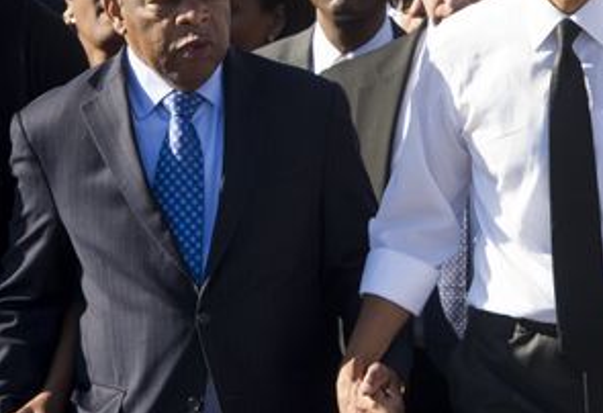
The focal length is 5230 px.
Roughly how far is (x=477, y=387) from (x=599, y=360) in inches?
16.4

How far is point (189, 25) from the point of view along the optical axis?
11.7m

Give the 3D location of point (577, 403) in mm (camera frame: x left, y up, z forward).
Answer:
(-588, -421, 11142)

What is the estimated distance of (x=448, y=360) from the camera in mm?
12060

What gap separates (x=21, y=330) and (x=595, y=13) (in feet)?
5.07

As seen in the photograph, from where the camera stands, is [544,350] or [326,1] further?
[326,1]

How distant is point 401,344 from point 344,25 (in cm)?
310

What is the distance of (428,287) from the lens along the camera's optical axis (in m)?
11.4

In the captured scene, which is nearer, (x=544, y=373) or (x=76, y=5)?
(x=544, y=373)

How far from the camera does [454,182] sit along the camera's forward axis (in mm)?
11528

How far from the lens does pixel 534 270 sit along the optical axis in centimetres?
1123

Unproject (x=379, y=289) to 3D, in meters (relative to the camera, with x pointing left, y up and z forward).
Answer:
(-0.17, -0.18, 11.33)

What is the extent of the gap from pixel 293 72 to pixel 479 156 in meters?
0.73

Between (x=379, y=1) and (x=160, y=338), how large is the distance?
10.4ft

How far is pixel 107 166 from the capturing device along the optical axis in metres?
11.7

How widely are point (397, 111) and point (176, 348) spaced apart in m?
1.49

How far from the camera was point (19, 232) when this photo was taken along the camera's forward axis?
11972 mm

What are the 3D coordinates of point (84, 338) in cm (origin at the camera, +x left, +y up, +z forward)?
(49, -30, 1187)

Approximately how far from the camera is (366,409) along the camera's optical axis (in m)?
10.9

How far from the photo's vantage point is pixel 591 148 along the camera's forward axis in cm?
1114

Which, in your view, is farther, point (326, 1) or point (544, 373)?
point (326, 1)
